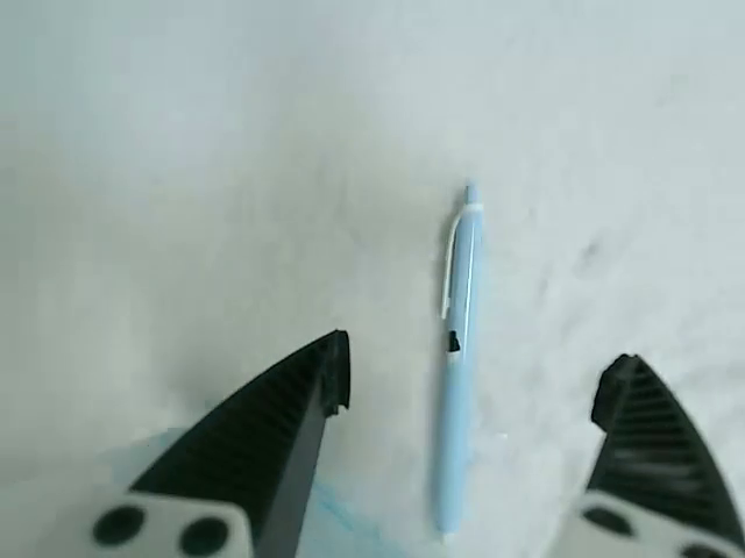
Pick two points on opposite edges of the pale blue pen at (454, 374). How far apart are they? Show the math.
Actual size ≈ 15.9 cm
Edges: (444, 534), (468, 184)
Size in the image = √((468 − 444)² + (534 − 184)²) = 351 px
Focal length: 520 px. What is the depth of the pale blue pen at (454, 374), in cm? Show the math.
Distance from the camera = focal length × actual size / size in the image = 520 × 15.9 / 351 = 23.6 cm
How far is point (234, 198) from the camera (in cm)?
29.2
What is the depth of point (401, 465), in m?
0.24
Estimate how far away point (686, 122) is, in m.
0.24
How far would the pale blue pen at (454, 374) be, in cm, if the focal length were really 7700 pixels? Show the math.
Distance from the camera = focal length × actual size / size in the image = 7700 × 15.9 / 351 = 348.8 cm
